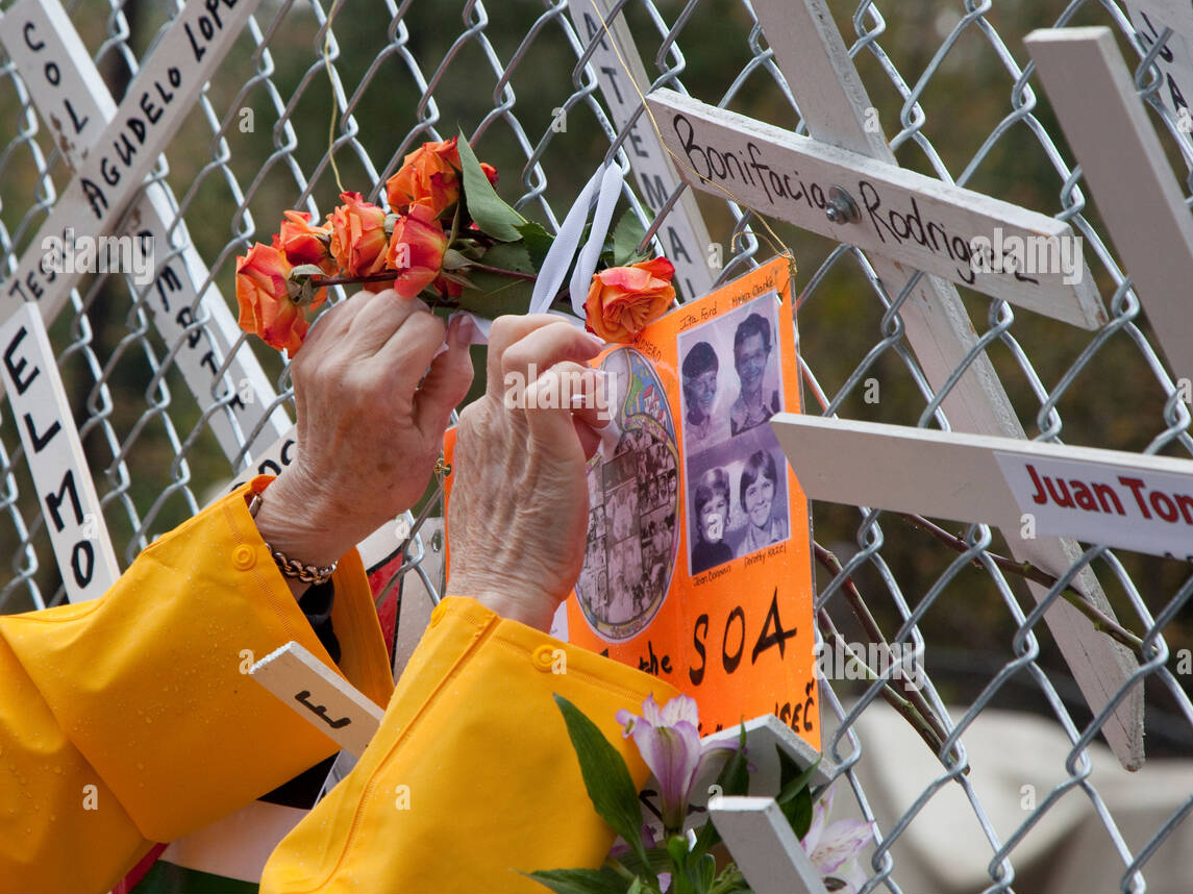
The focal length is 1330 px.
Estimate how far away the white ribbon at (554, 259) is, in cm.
123.4
